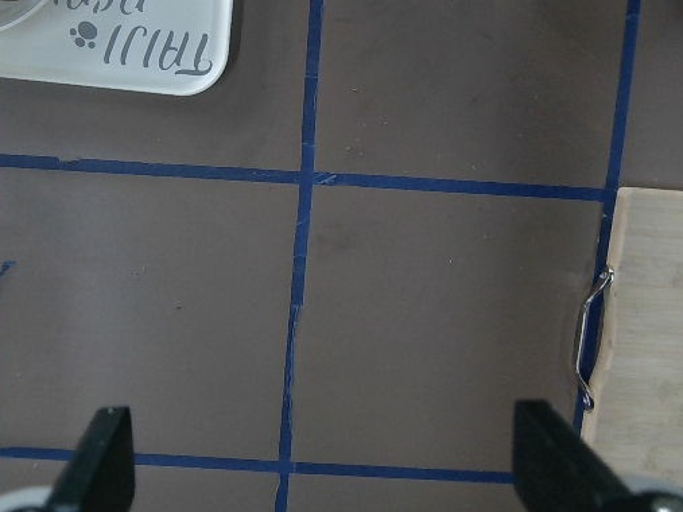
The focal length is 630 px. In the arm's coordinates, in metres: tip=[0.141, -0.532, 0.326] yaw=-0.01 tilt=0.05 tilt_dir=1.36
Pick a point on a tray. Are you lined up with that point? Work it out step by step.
Tray: pixel (139, 15)
Going straight down, the gripper lands at: (285, 237)
Offset right in the image ≈ -0.105 m
Offset up in the image ≈ 0.171 m
Image right, in the arm's axes = (cos(yaw), sin(yaw)) = (cos(-0.01), sin(-0.01)) = (1.000, -0.010)
Image up, in the arm's axes = (-sin(yaw), cos(yaw)) = (0.010, 1.000)
Move = offset right × image right + offset up × image up = -0.105 × (1.000, -0.010) + 0.171 × (0.010, 1.000) = (-0.103, 0.172) m
Goal = tip + move = (0.141, -0.532) + (-0.103, 0.172) = (0.038, -0.360) m
Distance to move = √((-0.103)² + 0.172²) = 0.200 m
Lined up (within 0.02 m)? 0.200 ≥ 0.02, so no
